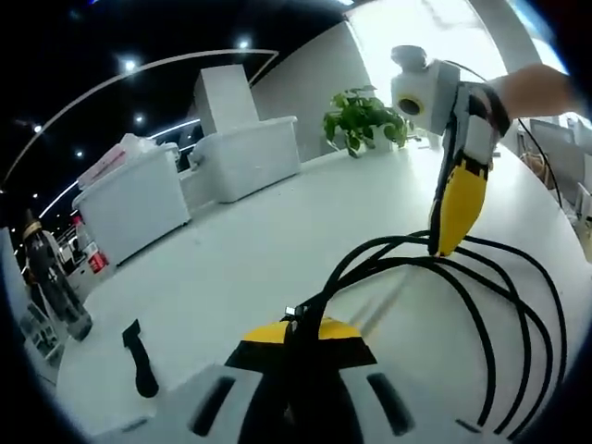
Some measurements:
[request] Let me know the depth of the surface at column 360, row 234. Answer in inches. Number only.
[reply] 8
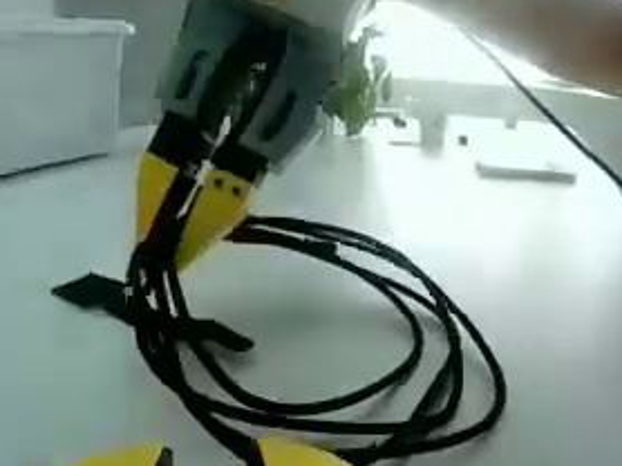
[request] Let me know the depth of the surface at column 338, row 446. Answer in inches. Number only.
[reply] 6
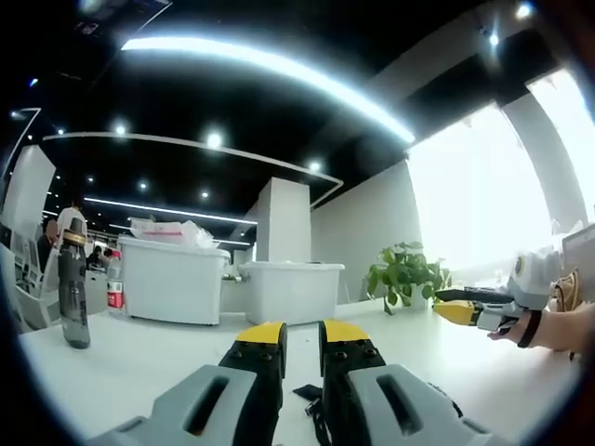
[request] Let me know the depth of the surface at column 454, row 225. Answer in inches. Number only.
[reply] 72
